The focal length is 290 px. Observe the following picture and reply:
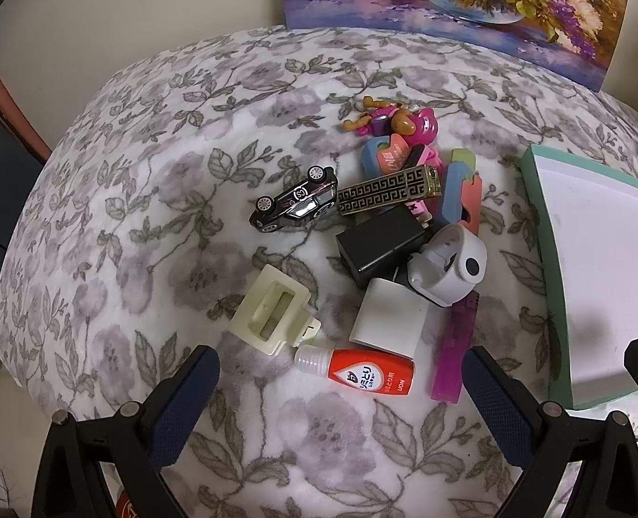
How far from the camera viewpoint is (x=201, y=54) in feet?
1.296

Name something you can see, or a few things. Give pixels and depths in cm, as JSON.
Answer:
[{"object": "white square block", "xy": [389, 321], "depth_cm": 16.5}, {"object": "floral blanket", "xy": [121, 235], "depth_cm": 25.3}, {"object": "cream plastic clip", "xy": [272, 312], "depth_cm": 19.6}, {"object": "purple lighter", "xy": [454, 352], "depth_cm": 16.6}, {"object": "gold patterned bar", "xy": [387, 191], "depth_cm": 18.2}, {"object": "black box", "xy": [377, 244], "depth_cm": 17.0}]

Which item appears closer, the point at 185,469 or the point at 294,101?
the point at 185,469

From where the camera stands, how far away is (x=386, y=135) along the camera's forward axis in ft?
0.794

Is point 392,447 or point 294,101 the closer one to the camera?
point 392,447

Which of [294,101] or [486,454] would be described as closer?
[486,454]

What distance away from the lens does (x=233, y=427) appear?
173mm

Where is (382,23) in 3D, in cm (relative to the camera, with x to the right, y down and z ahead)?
(9.4, -38.7, 34.1)

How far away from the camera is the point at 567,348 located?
131 mm

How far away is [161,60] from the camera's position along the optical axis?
42.9cm

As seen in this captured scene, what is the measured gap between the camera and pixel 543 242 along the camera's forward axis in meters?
0.180

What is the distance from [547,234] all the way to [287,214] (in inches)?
8.03

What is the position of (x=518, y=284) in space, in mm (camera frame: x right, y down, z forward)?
(155, 20, 184)

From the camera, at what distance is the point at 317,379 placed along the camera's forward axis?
0.593 ft

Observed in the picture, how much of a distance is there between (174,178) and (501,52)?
1.707 ft

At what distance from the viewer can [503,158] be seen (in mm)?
228

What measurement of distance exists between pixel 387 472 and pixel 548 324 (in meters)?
0.164

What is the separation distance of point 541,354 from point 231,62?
53.0 cm
